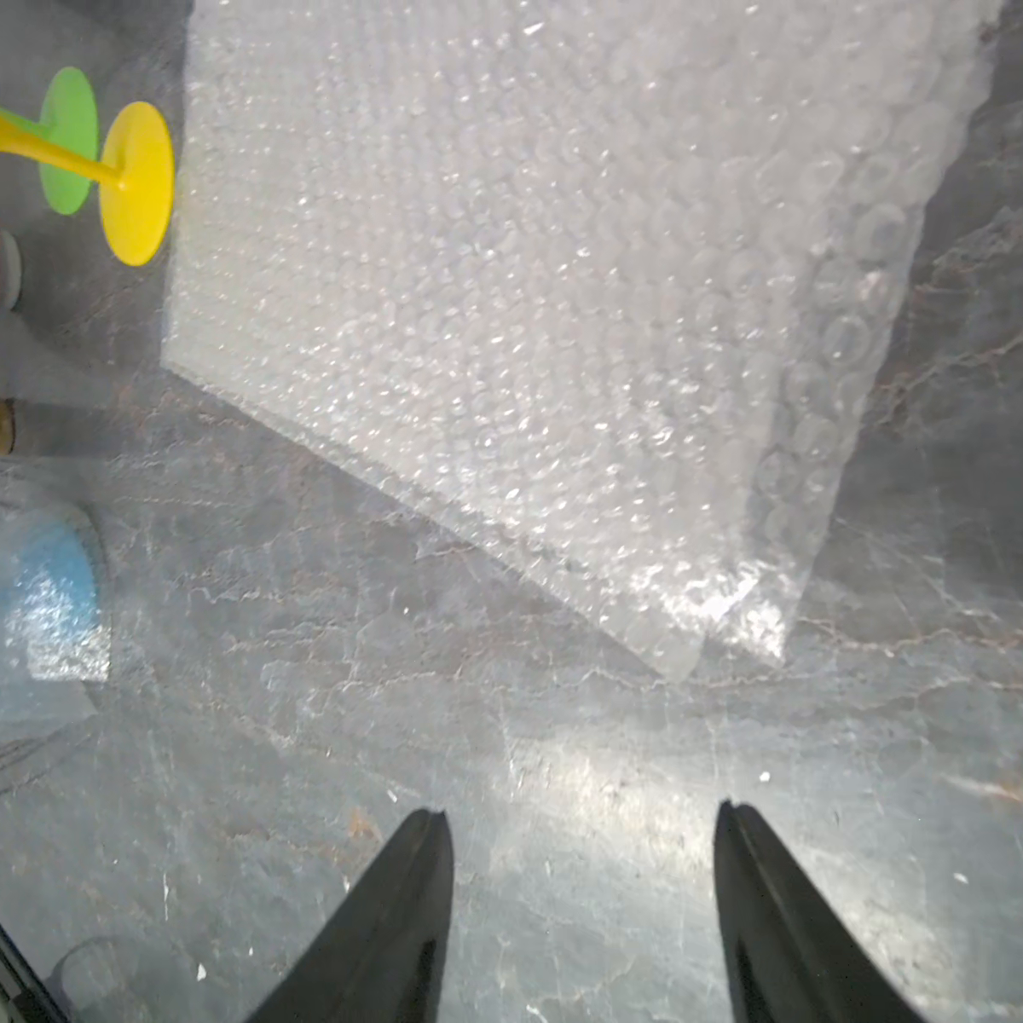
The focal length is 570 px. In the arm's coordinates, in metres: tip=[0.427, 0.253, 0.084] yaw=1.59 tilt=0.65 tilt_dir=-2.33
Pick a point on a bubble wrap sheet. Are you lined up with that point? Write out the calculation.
Bubble wrap sheet: at (549, 236)
Where the gripper would land if it went straight down: (712, 695)
Offset right in the image ≈ -0.045 m
Offset up in the image ≈ 0.123 m
Image right, in the arm's axes = (cos(yaw), sin(yaw)) = (cos(1.59), sin(1.59)) = (-0.019, 1.000)
Image up, in the arm's axes = (-sin(yaw), cos(yaw)) = (-1.000, -0.019)
Move = offset right × image right + offset up × image up = -0.045 × (-0.019, 1.000) + 0.123 × (-1.000, -0.019) = (-0.122, -0.047) m
Target = tip + move = (0.427, 0.253) + (-0.122, -0.047) = (0.305, 0.206) m
Distance to move = √((-0.122)² + (-0.047)²) = 0.131 m
Lined up (within 0.02 m)? 0.131 ≥ 0.02, so no
